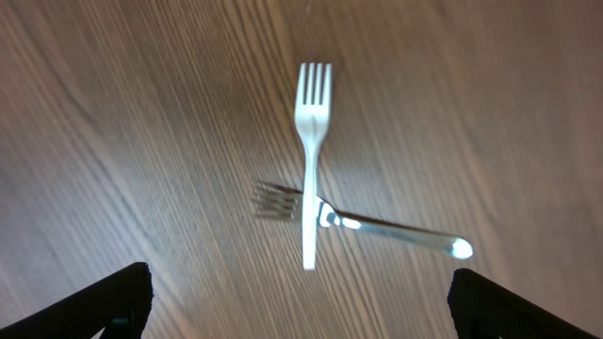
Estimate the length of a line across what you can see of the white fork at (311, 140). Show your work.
Physical span ≈ 16.9 cm
Edges: (307, 268), (314, 64)
Span in the image = √((314 - 307)² + (268 - 64)²) = 204 px
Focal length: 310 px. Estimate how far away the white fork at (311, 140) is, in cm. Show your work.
Distance = focal length · physical span / span in the image = 310 · 16.9 / 204 = 25.7 cm
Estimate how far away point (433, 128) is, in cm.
24.8
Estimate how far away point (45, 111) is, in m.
0.23
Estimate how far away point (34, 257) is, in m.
0.26
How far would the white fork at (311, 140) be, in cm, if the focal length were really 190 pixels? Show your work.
Distance = focal length · physical span / span in the image = 190 · 16.9 / 204 = 15.7 cm
